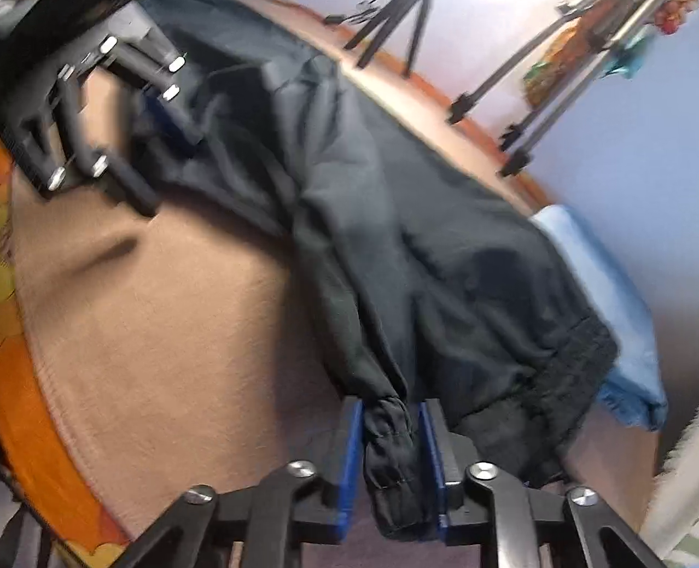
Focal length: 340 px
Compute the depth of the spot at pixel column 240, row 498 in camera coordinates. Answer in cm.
6.8
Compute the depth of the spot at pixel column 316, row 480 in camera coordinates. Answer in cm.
7.2
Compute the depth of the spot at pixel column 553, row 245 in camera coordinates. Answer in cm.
24.7
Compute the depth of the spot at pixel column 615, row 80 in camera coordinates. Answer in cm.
28.4
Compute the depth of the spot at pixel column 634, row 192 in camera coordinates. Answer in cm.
33.4
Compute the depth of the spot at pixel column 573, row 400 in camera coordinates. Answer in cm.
18.3
